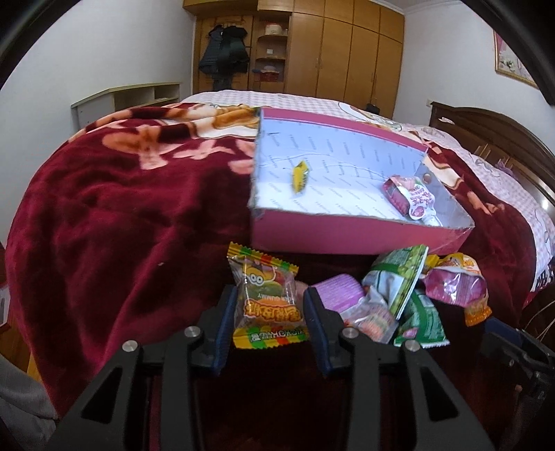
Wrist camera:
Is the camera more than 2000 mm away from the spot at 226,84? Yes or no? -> yes
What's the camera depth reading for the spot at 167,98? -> 1511 mm
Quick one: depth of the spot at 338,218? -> 155 mm
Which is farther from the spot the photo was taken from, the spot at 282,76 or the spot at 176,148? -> the spot at 282,76
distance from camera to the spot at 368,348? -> 65 mm
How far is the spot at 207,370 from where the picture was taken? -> 64 mm
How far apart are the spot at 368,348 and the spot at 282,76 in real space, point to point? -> 3213 mm
